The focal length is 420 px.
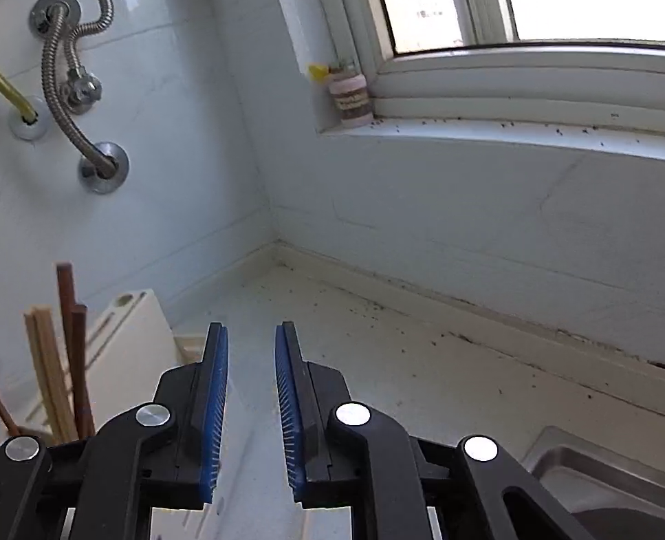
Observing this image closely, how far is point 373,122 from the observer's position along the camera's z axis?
47.0cm

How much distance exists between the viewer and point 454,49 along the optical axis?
397 mm

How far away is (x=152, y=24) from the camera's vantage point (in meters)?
0.443

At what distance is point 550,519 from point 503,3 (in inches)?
17.80

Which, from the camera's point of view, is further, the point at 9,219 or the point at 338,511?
the point at 9,219

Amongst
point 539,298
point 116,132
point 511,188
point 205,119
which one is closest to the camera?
point 511,188

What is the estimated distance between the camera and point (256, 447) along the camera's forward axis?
1.212ft

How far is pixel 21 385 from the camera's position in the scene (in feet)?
1.430

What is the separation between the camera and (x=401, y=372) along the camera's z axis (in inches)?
16.78

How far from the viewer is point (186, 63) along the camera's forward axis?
0.491m

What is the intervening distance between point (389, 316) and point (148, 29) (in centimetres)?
47.5

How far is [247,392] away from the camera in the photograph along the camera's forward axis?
438 millimetres

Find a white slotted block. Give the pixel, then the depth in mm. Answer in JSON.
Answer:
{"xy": [126, 328], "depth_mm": 282}

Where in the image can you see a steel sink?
(663, 527)

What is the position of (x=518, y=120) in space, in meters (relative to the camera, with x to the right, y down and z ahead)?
(0.183, -0.134, 0.359)

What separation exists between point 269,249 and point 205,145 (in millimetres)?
195

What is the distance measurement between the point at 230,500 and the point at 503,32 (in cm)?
51.4

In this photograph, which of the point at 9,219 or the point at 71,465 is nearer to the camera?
the point at 71,465

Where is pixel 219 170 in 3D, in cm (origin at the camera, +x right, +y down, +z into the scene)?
(-15.8, -14.1, 57.2)
